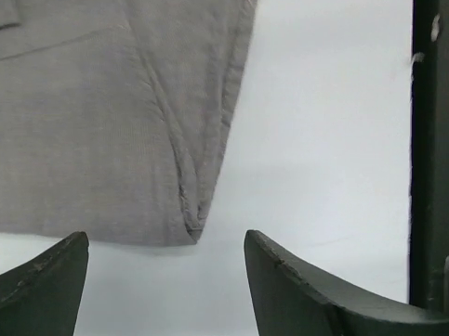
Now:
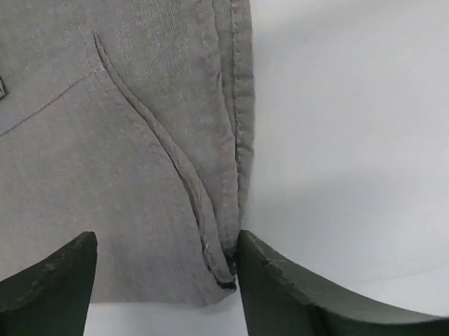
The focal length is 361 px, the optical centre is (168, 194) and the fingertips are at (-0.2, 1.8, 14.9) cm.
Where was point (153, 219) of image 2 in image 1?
[134, 166]
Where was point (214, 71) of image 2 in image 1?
[217, 57]
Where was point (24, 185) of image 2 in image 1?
[13, 111]
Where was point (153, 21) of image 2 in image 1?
[179, 2]
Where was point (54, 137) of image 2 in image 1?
[59, 74]
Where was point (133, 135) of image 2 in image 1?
[135, 89]
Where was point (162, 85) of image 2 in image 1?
[170, 56]
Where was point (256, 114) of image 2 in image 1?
[238, 99]
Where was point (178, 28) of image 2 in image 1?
[197, 14]
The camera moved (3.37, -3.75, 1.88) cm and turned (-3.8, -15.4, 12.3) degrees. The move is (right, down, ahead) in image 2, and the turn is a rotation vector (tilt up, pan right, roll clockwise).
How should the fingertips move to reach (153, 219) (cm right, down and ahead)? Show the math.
In image 1: (134, 166)
Lens distortion: small
Corrected for the turn = (134, 166) rotated by (3.8, 15.4, -12.3) degrees = (223, 139)
Shift in y = 139 − 219 = -80 px
Pixels from centre = 139 − 194 = -55 px
Depth = (focal length × move down − pixels from centre × move ahead) / shift = (361 × (-3.75) − (-55) × 1.88) / (-80) = (-1353.75 − (-103.4)) / (-80) = -1250.35 / (-80) = 15.6 cm
Right of the camera = (x − centre x) × depth / focal length = (153 − 168) × 15.6 / 361 = -0.6 cm
Down from the camera = (y − centre y) × depth / focal length = (219 − 194) × 15.6 / 361 = 1.1 cm
From the fingertips = (right, down, depth) − fingertips = (-0.6, 1.1, 15.6) − (-0.2, 1.8, 14.9) = (-0.4, -0.7, 0.7) cm
If I closed now, would that point be between the fingertips? maybe
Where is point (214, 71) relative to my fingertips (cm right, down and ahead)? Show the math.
In image 1: (217, 57)
Lens distortion: small
Corrected for the turn = (217, 57) rotated by (3.8, 15.4, -12.3) degrees = (287, 0)
Shift in x = 287 − 214 = 73 px
Pixels from centre = 287 − 168 = 119 px
Depth = (focal length × move right − pixels from centre × move ahead) / shift = (361 × 3.37 − 119 × 1.88) / 73 = (1216.57 − 223.72) / 73 = 992.85 / 73 = 13.6 cm
Right of the camera = (x − centre x) × depth / focal length = (214 − 168) × 13.6 / 361 = 1.7 cm
Down from the camera = (y − centre y) × depth / focal length = (71 − 194) × 13.6 / 361 = -4.6 cm
From the fingertips = (right, down, depth) − fingertips = (1.7, -4.6, 13.6) − (-0.2, 1.8, 14.9) = (1.9, -6.4, -1.3) cm
If I closed now, would that point be between the fingertips? no
